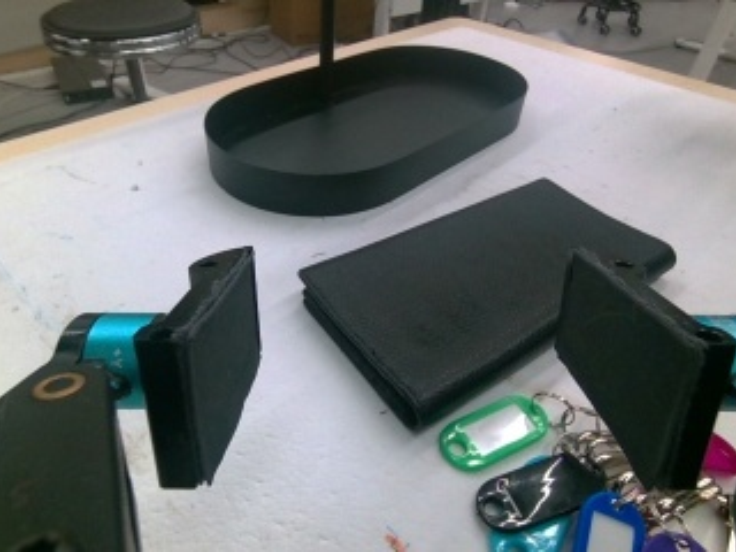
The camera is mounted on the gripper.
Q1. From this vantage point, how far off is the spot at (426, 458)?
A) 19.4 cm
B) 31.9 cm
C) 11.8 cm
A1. A) 19.4 cm

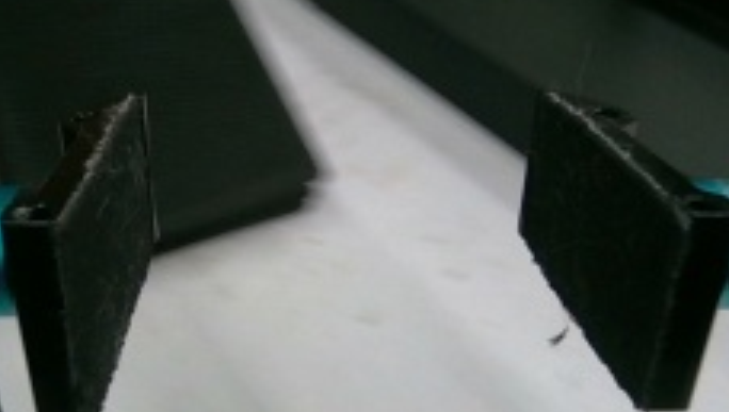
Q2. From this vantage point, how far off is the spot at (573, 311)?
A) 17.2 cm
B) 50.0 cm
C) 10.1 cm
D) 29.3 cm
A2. C) 10.1 cm

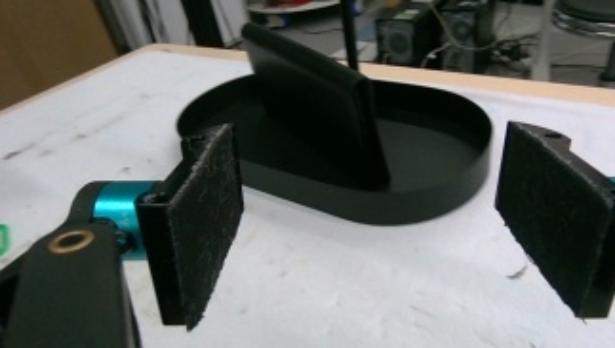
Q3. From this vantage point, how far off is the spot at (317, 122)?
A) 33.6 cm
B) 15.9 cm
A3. A) 33.6 cm

